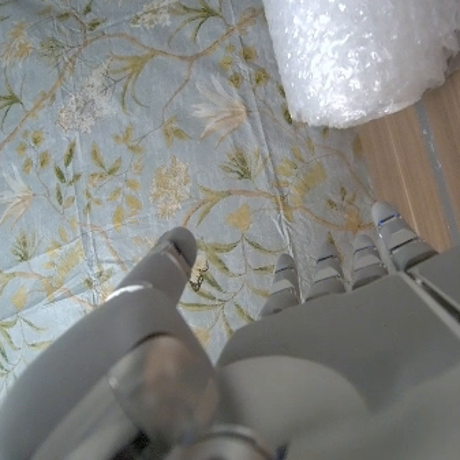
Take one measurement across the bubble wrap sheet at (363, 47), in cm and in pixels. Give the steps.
Real size ≈ 11.4 cm
Edges: (275, 47), (459, 47)
Size in the image = 459 - 275 = 184 px
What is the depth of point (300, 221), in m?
0.51
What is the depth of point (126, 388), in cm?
4.8
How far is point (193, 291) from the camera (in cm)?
48.3
